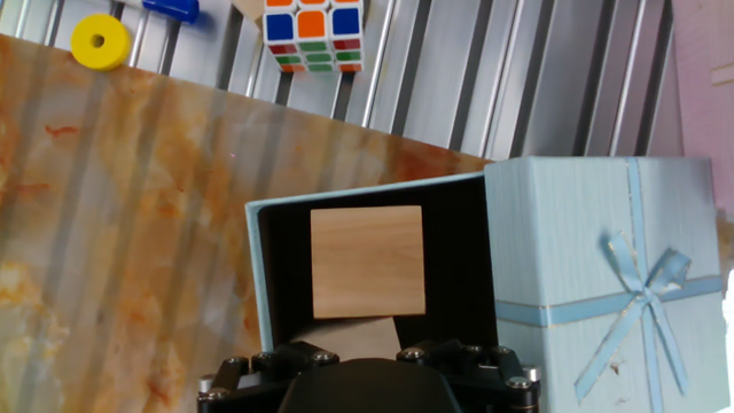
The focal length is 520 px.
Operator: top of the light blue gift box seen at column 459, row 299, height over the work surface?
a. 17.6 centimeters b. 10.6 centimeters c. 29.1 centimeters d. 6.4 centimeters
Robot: d
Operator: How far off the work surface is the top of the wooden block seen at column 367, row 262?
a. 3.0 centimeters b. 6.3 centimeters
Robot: b
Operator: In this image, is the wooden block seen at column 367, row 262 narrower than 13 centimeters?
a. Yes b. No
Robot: a
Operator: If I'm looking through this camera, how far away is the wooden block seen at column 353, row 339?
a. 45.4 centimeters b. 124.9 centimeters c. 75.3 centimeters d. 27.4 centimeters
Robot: d
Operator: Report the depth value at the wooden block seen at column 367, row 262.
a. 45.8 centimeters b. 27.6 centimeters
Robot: b
